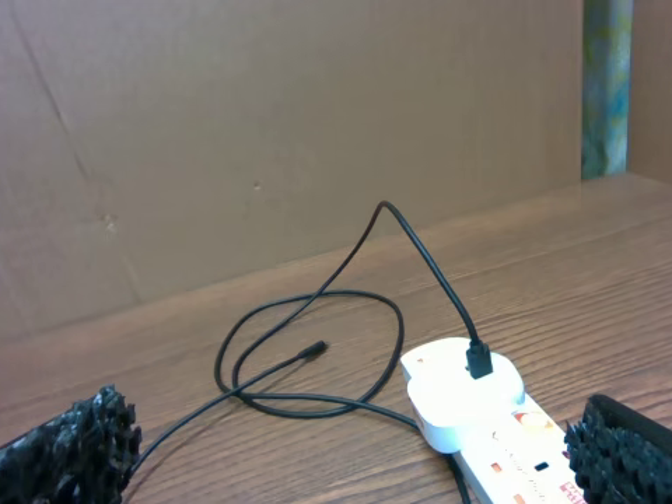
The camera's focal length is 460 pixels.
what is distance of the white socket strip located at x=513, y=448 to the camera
About 10.1 inches
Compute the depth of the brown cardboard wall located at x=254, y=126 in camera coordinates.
About 22.4 inches
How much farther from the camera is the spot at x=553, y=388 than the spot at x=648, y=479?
About 10.0 inches
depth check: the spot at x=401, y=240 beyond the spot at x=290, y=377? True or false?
True
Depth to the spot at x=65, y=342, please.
About 22.7 inches
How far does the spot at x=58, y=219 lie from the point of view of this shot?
About 22.7 inches
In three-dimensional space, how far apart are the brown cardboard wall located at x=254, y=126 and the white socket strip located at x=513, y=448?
About 18.1 inches
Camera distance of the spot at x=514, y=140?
About 24.4 inches
